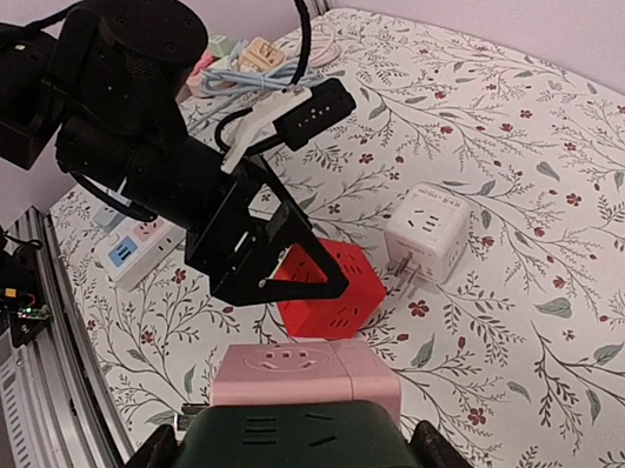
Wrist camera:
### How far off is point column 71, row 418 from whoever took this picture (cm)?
34 cm

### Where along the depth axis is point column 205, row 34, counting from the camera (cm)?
18 cm

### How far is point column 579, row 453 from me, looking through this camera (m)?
0.22 m

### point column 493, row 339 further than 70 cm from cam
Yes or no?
no

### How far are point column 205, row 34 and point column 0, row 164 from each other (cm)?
62 cm

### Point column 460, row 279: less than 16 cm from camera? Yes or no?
no

